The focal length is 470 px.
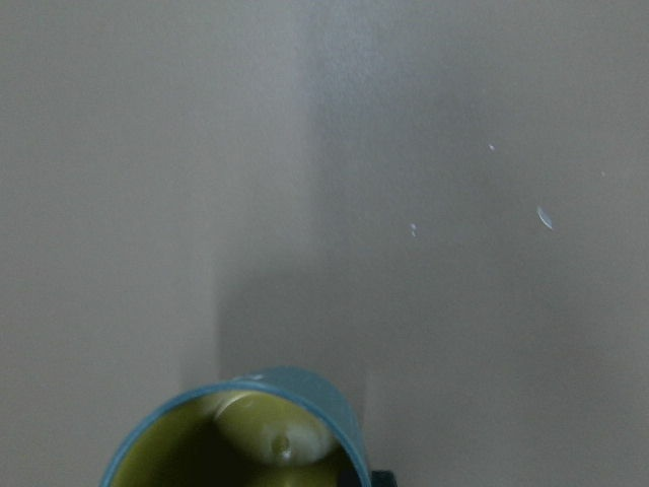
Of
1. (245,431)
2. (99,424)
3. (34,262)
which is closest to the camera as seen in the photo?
(245,431)

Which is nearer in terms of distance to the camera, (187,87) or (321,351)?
(321,351)

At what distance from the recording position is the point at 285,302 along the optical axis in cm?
26.4

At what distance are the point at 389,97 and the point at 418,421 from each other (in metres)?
0.182

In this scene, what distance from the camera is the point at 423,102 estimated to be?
275 millimetres

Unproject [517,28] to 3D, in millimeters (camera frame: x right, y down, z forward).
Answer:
(113, -126, 276)

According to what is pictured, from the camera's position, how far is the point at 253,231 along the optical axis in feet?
0.895

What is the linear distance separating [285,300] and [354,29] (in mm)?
169

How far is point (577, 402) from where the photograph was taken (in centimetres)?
23.9

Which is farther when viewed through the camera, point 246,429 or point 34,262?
point 34,262

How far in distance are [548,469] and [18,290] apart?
31.3 cm

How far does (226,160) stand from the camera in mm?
282

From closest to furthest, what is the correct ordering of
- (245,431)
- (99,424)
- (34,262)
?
(245,431) → (99,424) → (34,262)

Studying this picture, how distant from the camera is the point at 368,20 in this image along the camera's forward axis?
28.7 centimetres

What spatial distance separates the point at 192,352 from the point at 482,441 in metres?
0.163

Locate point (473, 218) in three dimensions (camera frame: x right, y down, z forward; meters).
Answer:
(0.082, -0.013, 0.261)

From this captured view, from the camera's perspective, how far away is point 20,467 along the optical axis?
0.866 ft

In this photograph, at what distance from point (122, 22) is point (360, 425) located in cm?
29.0

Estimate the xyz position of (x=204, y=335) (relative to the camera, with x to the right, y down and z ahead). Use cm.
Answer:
(-6.9, 5.3, 26.5)

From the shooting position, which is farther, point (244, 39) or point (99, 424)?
point (244, 39)

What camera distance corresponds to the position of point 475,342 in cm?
24.9

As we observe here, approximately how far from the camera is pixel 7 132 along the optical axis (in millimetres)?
301

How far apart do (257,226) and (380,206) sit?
72 millimetres
